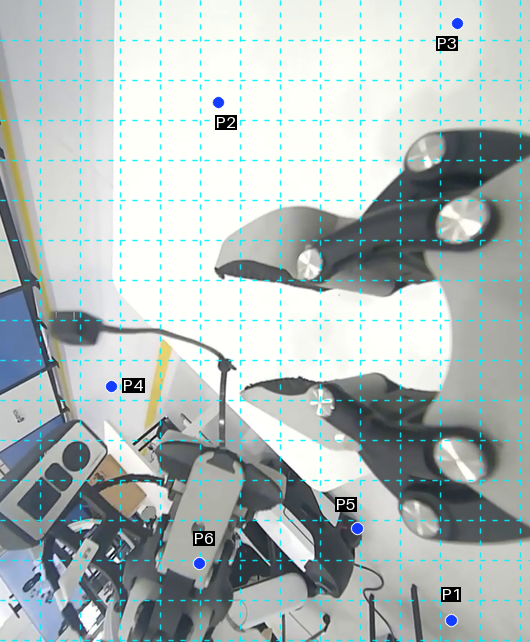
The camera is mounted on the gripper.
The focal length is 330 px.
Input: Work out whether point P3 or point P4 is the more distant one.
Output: point P4
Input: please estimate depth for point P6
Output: 114 mm
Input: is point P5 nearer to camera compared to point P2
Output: no
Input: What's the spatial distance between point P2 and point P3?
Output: 214 mm
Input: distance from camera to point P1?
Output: 1618 mm
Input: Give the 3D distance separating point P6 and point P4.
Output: 3097 mm
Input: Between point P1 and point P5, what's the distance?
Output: 669 mm
